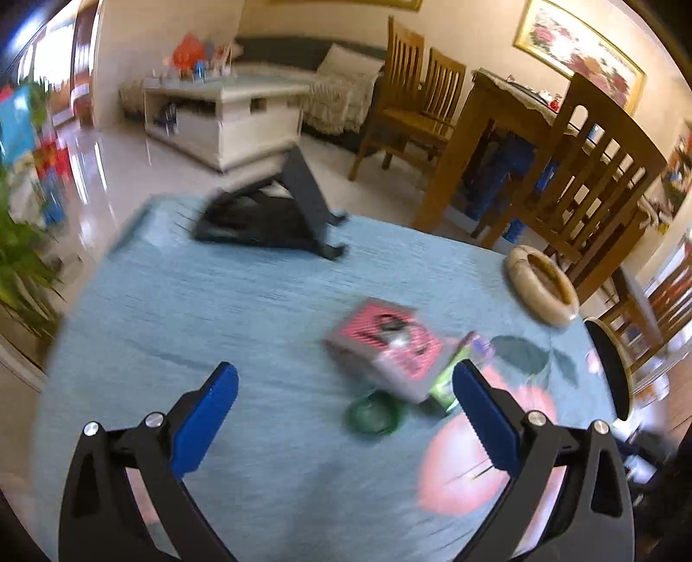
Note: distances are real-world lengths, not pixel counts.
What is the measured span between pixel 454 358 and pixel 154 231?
0.296 meters

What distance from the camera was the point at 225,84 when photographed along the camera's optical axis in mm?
886

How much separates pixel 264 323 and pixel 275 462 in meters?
0.098

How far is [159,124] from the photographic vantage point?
3.913 ft

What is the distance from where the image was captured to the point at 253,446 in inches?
5.14

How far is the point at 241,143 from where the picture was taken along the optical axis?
1.116 m

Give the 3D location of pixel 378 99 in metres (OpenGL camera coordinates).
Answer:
(0.146, 0.869, -1.004)

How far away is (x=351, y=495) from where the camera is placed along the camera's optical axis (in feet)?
0.406

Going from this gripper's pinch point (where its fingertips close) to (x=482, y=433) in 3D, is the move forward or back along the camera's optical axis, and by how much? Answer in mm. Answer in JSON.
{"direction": "back", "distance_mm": 57}

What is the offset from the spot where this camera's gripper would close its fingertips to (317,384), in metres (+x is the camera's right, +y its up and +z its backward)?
(-0.019, -0.030, -0.037)

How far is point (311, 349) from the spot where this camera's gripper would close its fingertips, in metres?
0.058

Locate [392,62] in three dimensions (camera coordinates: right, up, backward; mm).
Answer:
(199, 995, -851)

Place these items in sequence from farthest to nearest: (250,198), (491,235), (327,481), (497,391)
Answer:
(491,235), (250,198), (327,481), (497,391)

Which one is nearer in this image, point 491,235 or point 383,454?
point 383,454

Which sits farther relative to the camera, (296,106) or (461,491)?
(296,106)

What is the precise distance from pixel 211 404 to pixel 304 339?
0.107m

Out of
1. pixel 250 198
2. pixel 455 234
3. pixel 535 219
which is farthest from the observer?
pixel 455 234

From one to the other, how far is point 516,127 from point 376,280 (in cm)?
81.3

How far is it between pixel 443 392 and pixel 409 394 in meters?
0.029

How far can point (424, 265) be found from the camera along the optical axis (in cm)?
27.2

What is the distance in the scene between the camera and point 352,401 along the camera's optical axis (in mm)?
165

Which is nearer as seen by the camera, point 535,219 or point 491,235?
point 535,219

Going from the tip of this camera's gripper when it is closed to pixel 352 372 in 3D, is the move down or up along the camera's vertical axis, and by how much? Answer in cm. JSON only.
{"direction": "down", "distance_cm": 2.5}

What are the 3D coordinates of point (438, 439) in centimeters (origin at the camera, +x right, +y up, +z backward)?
(6.5, -10.8, -15.8)

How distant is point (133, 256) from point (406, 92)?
1.452m

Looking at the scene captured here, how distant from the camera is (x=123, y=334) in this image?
0.473 feet

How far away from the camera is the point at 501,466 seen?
0.187ft
